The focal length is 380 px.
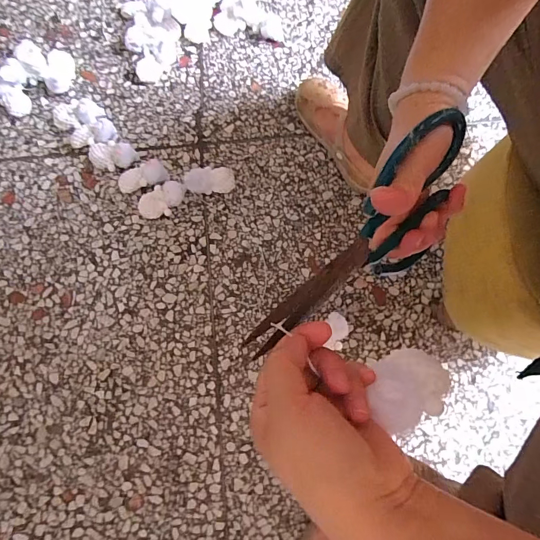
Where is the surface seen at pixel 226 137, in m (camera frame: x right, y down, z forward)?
(-0.083, -0.249, 0.713)

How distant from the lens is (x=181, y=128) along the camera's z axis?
2.339 feet

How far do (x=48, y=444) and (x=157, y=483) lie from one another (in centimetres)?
17.9

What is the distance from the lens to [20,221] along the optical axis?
667 mm

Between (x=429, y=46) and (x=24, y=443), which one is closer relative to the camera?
(x=429, y=46)

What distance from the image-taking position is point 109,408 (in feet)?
1.955

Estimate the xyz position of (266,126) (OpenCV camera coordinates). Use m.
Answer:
(-0.007, -0.272, 0.720)

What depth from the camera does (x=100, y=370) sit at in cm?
60.9

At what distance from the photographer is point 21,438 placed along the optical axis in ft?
1.917

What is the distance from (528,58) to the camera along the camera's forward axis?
1.048 feet

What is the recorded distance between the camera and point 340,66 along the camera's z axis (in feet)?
1.973

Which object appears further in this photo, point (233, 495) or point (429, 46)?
point (233, 495)

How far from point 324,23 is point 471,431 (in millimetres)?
812

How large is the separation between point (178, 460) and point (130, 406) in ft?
0.364

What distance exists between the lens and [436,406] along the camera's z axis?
9.53 inches

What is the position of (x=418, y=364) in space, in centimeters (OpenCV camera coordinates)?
(10.2, 6.5, 26.0)

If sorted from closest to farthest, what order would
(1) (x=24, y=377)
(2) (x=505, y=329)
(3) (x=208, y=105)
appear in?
(2) (x=505, y=329) < (1) (x=24, y=377) < (3) (x=208, y=105)

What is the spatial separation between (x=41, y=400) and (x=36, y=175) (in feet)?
1.287

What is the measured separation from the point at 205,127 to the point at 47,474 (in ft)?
2.077

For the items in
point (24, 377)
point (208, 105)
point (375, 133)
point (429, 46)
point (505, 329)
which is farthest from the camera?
point (208, 105)

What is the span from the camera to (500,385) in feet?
2.017

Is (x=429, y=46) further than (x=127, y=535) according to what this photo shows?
No

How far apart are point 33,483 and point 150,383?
220 mm
